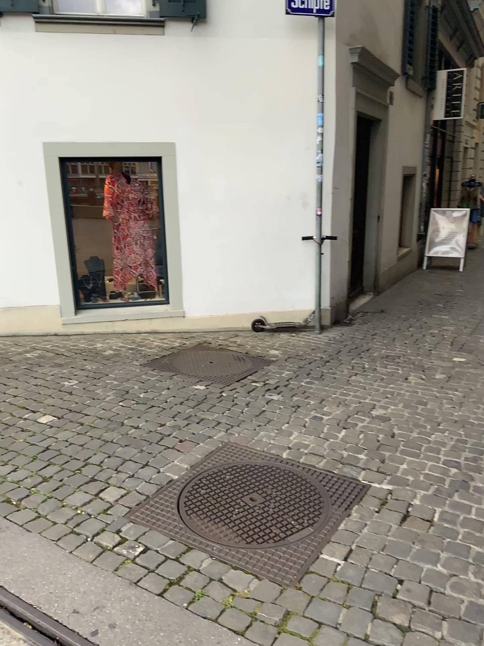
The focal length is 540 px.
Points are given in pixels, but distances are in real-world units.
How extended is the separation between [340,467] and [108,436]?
1.26 meters

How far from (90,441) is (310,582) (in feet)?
4.93

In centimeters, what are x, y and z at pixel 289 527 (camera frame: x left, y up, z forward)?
(-20, -85, 218)

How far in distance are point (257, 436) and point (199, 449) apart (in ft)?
1.16

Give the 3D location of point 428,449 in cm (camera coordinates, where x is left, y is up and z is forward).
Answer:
(-101, -72, 291)

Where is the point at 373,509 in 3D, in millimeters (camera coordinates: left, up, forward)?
(-565, -828, 2301)

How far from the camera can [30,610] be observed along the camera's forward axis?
1733mm

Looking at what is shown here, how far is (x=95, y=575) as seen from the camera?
1.88 m

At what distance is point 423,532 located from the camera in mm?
2135

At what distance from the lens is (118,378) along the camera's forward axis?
154 inches

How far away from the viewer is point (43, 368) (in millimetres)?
4145

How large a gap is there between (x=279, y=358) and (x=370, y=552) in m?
2.66

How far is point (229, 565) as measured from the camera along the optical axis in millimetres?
1951

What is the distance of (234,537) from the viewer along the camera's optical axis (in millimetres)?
2123

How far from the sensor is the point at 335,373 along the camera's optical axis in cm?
416

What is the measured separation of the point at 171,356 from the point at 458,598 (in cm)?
316

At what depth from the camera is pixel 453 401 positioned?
3.62m

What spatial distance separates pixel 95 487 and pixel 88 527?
31 cm
